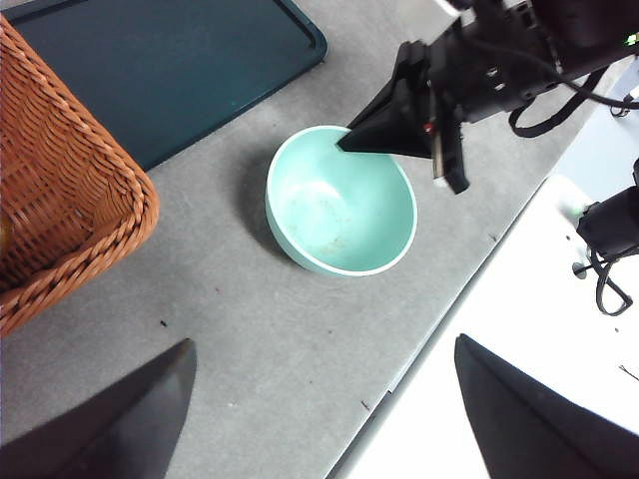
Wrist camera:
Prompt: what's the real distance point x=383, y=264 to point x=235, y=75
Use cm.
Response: 22.0 cm

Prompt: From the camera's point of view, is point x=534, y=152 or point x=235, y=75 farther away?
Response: Point x=534, y=152

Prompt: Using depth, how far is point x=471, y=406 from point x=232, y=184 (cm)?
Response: 29.7 cm

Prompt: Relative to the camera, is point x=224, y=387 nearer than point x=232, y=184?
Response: Yes

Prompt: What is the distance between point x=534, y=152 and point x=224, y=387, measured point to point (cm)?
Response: 43.3 cm

